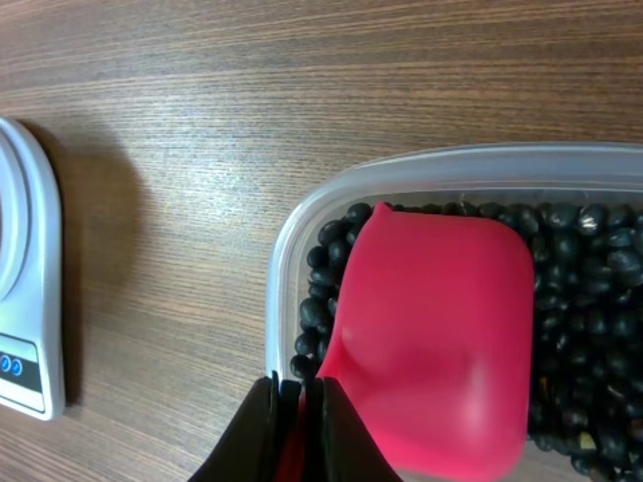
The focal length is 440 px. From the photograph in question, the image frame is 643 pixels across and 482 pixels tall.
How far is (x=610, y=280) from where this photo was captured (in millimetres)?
146

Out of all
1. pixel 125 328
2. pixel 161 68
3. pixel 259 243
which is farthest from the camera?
pixel 125 328

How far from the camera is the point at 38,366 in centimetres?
29.0

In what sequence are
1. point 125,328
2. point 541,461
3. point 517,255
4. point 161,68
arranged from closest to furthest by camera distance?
point 517,255
point 541,461
point 161,68
point 125,328

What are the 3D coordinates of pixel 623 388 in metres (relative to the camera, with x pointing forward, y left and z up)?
(0.145, -0.097, -0.048)

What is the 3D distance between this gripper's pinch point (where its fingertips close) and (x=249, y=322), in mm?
156

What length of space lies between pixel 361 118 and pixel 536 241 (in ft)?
0.335

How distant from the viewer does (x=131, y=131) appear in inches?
10.78

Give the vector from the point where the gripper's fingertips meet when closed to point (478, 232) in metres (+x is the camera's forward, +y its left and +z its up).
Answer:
(0.045, -0.055, 0.037)

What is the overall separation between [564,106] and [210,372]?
227mm

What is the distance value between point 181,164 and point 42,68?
0.150 meters

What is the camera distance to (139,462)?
28.6cm

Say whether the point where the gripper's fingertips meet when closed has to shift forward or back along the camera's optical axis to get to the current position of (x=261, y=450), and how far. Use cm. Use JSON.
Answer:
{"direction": "back", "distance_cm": 3.2}

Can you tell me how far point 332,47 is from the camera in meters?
0.219

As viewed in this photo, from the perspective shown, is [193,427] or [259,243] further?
[193,427]

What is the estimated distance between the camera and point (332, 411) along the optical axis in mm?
75

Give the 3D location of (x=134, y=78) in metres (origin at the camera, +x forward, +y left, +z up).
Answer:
(0.270, 0.120, 0.104)

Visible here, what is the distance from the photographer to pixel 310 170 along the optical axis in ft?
0.744

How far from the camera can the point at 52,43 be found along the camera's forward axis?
299mm

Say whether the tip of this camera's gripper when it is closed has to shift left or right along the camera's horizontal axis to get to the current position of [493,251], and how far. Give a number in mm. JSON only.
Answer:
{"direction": "right", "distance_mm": 58}

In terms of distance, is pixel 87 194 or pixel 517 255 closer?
pixel 517 255

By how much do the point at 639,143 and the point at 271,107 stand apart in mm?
166

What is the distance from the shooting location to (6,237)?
10.60 inches

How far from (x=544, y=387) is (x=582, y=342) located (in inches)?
0.82

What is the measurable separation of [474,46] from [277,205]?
12.0cm

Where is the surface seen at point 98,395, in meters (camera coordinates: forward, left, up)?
(0.299, 0.158, -0.110)

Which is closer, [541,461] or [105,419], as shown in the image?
[541,461]
